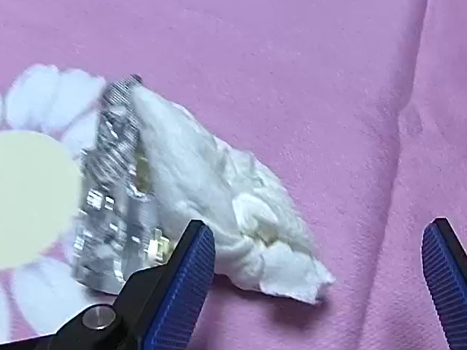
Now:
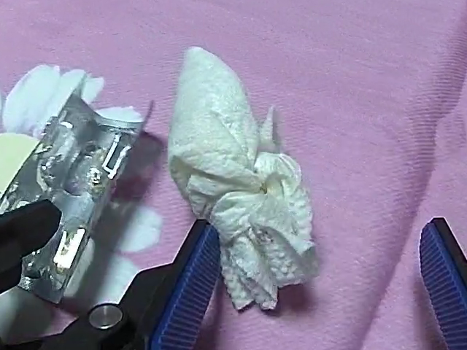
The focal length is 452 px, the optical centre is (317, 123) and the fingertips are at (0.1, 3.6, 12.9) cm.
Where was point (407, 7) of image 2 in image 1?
[361, 17]
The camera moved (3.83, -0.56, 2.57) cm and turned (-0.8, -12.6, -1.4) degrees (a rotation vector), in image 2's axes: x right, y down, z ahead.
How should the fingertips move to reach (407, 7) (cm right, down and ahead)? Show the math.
Same point in image 1: (361, 17)
Lens distortion: small
Corrected for the turn = (361, 17) rotated by (0.8, 12.6, 1.4) degrees = (468, 7)
Parallax in x = 468 - 407 = 61 px
Pixels from centre = 468 - 317 = 151 px
Depth = (focal length * move right - pixels from centre * move ahead) / parallax = (452 * 3.83 - 151 * 2.57) / 61 = (1731.16 - 388.07) / 61 = 1343.09 / 61 = 22.0 cm
Right of the camera ≈ 4.5 cm
Down from the camera ≈ -5.8 cm
Offset = (right, down, depth) - fingertips = (4.5, -5.8, 22.0) - (0.1, 3.6, 12.9) = (4.4, -9.4, 9.1) cm
Would the fingertips close on that exact spot? no
